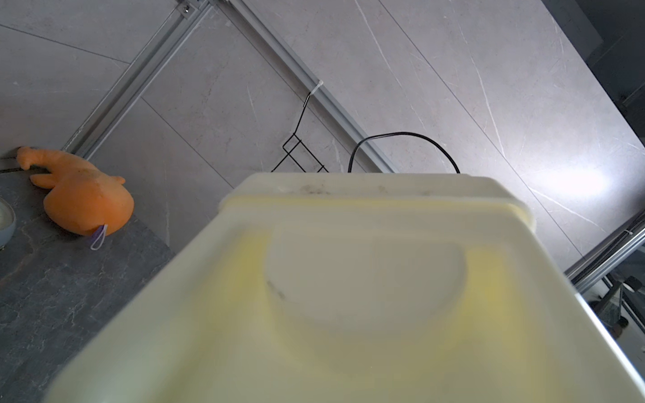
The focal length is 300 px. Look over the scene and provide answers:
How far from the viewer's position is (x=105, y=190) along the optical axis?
548 mm

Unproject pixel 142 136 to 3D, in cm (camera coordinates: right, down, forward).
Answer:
(-40.8, -13.9, 72.1)

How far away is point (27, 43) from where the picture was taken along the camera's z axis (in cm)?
45.6

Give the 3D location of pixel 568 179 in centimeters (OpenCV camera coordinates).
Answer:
(55.5, -4.6, 64.4)

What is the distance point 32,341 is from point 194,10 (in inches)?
22.95

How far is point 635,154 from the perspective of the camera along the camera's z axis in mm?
619

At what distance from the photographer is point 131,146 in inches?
28.60

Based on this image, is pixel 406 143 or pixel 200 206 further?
pixel 200 206

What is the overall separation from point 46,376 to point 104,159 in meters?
0.48

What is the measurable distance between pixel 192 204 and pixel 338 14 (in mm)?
518

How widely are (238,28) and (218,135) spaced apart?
219 millimetres

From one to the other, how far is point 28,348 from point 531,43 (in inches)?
37.39

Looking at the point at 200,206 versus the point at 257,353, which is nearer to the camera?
the point at 257,353

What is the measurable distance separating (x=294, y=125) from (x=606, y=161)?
2.301ft

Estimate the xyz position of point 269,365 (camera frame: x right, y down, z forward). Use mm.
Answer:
(-15, 43, 87)

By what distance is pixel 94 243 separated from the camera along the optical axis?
54.0 cm

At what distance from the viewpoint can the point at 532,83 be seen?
61.5 centimetres

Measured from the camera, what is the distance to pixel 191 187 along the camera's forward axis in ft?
2.42

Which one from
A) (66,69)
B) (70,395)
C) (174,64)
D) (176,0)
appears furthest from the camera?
(174,64)

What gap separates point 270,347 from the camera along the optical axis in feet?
0.28

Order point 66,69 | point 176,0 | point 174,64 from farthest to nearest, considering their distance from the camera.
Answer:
point 174,64 > point 176,0 > point 66,69

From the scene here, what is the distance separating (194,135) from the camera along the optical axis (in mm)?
714
